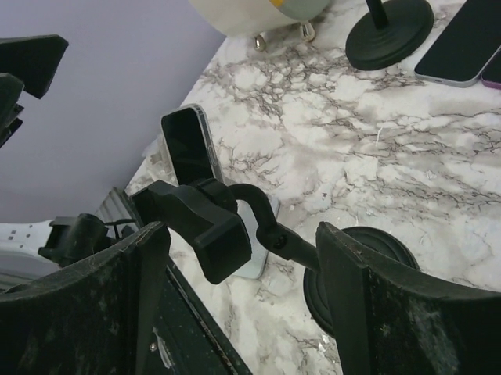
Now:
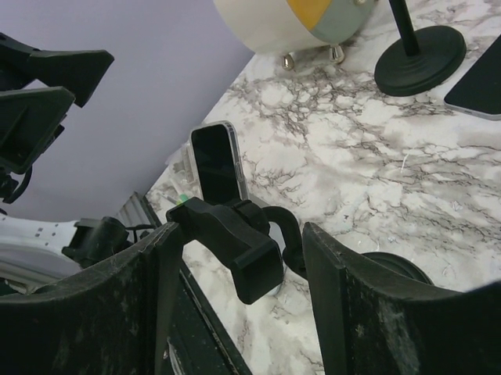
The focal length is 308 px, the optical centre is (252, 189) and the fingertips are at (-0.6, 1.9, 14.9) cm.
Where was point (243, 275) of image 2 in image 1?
[206, 253]
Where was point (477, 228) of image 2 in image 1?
[450, 195]
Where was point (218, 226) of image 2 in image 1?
[181, 207]
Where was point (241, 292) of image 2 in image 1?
[207, 272]
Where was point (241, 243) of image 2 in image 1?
[204, 221]
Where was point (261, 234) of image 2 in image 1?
[225, 211]
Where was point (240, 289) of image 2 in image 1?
[206, 268]
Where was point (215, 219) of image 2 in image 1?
[178, 200]
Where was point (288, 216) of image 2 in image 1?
[257, 193]
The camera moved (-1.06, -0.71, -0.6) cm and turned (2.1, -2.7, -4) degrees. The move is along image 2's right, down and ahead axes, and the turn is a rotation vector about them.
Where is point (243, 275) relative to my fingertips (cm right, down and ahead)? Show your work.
Match in image 1: (206, 253)
Lens distortion: small
Without the rotation = (206, 253) rotated by (-2.1, 2.7, 4) degrees = (216, 262)
Shift in x = 216 - 243 = -27 px
Pixels from centre = 216 - 252 = -36 px
Depth = (focal length * move right - pixels from centre * move ahead) / shift = (308 * (-1.06) - (-36) * (-0.6)) / (-27) = (-326.48 - 21.6) / (-27) = -348.08 / (-27) = 12.9 cm
Right of the camera = (x - centre x) * depth / focal length = (243 - 252) * 12.9 / 308 = -0.4 cm
Down from the camera = (y - centre y) * depth / focal length = (275 - 189) * 12.9 / 308 = 3.6 cm
From the fingertips = (right, down, depth) - fingertips = (-0.4, 3.6, 12.9) - (-0.6, 1.9, 14.9) = (0.2, 1.7, -2.0) cm
Is that point where the fingertips would close? maybe
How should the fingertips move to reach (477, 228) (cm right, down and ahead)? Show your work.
Match in image 1: (450, 195)
Lens distortion: small
Without the rotation = (450, 195) rotated by (-2.1, 2.7, 4) degrees = (470, 221)
Shift in x = 470 - 477 = -7 px, too small to triangulate
Estimated depth: about 27.6 cm
Right of the camera: about 20.4 cm
Down from the camera: about 3.5 cm
From the fingertips = (right, down, depth) - fingertips = (20.4, 3.5, 27.6) - (-0.6, 1.9, 14.9) = (21.0, 1.6, 12.7) cm
Is that point where the fingertips would close? no
